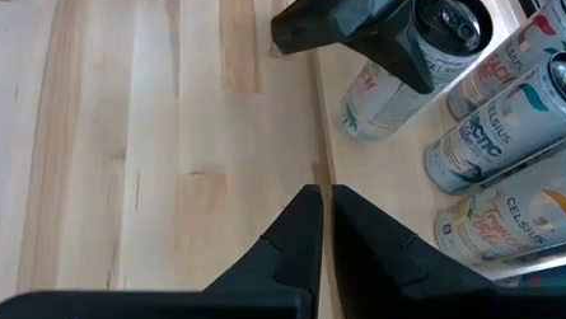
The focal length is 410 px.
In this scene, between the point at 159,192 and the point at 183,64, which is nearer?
the point at 159,192

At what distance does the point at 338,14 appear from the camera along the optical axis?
0.637ft

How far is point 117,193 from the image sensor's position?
1.189ft

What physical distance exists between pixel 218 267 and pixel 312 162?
0.461ft

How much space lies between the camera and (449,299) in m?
0.04

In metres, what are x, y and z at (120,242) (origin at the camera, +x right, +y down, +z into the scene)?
(-0.134, 0.068, 0.347)

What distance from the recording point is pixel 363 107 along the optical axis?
34.5cm

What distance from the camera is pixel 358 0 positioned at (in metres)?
0.20

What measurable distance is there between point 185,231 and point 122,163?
0.08 meters

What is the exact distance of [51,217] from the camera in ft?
1.12

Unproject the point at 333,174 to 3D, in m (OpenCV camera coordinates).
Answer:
(0.047, 0.014, 0.383)

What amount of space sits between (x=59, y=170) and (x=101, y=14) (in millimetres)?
178

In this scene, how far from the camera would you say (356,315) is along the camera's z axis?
82 millimetres

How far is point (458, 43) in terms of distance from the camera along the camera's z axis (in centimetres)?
24.8

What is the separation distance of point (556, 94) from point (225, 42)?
32.5cm

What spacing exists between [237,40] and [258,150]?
13.9 centimetres

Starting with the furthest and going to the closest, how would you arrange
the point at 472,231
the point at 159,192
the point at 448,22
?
the point at 159,192, the point at 472,231, the point at 448,22

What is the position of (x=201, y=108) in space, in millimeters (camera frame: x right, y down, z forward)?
(-82, -52, 417)

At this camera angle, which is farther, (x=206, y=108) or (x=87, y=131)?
(x=206, y=108)

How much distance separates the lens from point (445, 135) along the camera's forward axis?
0.38 metres

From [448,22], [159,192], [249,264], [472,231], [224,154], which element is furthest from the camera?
[224,154]

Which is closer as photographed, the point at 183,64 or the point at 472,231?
the point at 472,231

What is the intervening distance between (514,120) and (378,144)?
0.13m
